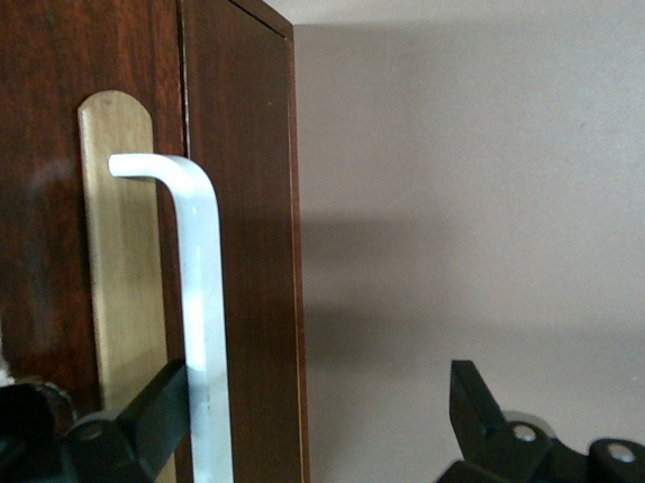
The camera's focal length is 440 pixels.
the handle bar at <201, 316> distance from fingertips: 2.2 in
